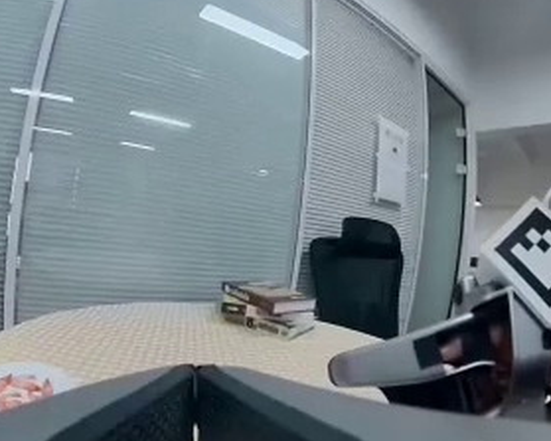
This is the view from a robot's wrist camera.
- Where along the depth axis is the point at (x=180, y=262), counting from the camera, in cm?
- Depth: 101.2 cm.
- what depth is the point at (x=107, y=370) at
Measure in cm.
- Estimated at 40.6 cm.
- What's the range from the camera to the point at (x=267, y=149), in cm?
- Roughly 123.2 cm from the viewpoint.
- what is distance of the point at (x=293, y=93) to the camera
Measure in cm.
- I'd say 131.5 cm.
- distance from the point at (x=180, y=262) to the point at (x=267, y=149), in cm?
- I'd say 58.0 cm.
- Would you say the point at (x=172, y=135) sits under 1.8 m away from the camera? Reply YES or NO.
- YES
